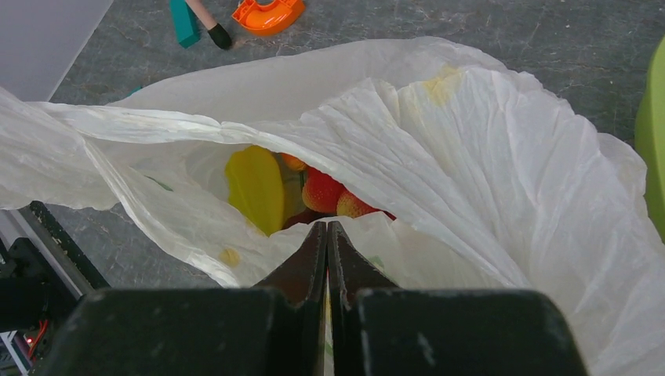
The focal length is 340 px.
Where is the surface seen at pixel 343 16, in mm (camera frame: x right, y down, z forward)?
(14, -193, 374)

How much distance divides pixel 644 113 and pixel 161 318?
0.958 feet

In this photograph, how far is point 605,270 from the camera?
174mm

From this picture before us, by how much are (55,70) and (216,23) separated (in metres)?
0.346

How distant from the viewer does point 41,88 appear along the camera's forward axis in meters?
0.560

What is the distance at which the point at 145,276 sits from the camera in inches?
15.40

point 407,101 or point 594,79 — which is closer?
point 407,101

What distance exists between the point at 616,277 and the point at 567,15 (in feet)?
0.799

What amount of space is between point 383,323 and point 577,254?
0.195 meters

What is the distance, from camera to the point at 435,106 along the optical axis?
0.205m

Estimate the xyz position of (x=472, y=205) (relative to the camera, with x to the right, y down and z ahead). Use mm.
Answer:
(81, 9, 193)

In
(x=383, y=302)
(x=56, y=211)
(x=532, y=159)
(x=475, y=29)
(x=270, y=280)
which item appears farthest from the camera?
(x=56, y=211)

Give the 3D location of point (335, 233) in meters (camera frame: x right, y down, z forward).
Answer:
(0.002, 0.016, 0.124)

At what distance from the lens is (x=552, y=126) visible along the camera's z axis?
19.0 centimetres

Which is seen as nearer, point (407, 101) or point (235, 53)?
point (407, 101)

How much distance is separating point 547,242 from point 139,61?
1.720 feet

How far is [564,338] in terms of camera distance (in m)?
0.031

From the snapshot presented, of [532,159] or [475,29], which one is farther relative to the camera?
[475,29]

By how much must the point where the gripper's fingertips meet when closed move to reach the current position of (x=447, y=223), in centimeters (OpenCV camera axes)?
(6.5, 0.2, 3.5)

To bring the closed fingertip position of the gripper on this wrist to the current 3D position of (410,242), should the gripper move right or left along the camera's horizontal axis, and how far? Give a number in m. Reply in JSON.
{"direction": "right", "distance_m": 0.048}

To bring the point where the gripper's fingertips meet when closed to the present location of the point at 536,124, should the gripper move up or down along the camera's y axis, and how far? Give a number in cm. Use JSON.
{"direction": "up", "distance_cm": 5.4}

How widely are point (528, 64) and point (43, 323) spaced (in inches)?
23.86

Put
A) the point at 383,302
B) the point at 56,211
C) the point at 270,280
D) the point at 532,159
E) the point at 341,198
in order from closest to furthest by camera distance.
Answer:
the point at 383,302
the point at 270,280
the point at 532,159
the point at 341,198
the point at 56,211

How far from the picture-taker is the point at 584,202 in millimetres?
181

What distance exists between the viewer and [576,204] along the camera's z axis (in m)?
0.182

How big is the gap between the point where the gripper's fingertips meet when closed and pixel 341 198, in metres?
0.110

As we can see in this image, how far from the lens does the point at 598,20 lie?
28.7cm
